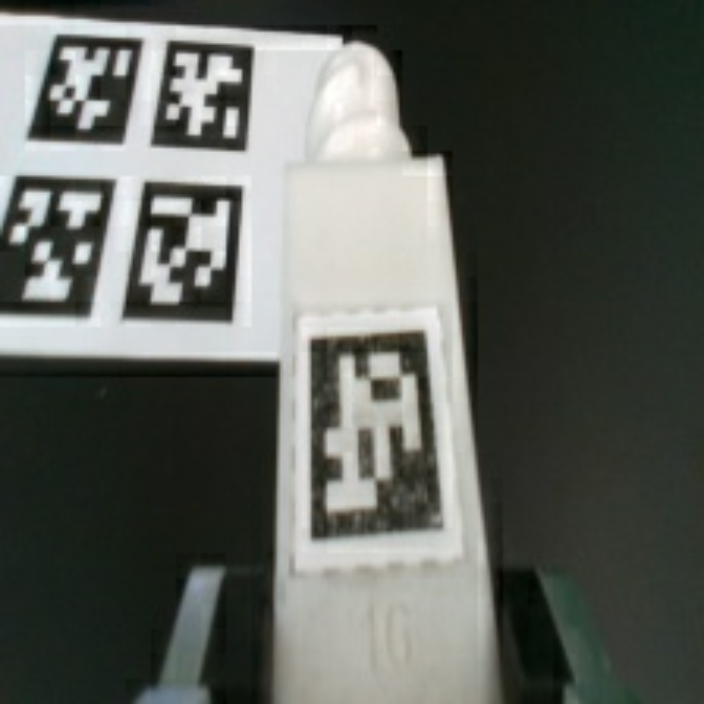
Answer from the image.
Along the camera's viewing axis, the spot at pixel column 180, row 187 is 24.6 cm out.
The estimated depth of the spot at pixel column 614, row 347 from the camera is 22.8 cm.
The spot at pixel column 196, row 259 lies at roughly 23.2 cm from the camera.
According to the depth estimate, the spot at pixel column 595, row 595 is 18.9 cm from the camera.
